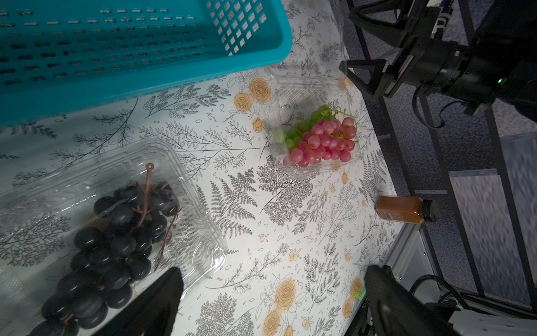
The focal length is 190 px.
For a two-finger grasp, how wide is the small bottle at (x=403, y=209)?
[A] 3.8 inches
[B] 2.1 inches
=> B
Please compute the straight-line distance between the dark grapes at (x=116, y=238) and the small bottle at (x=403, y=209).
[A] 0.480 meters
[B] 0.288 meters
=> A
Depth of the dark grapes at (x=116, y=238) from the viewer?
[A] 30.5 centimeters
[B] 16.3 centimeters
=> B
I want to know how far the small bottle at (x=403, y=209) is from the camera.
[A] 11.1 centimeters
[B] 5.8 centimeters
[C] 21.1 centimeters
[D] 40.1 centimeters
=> D
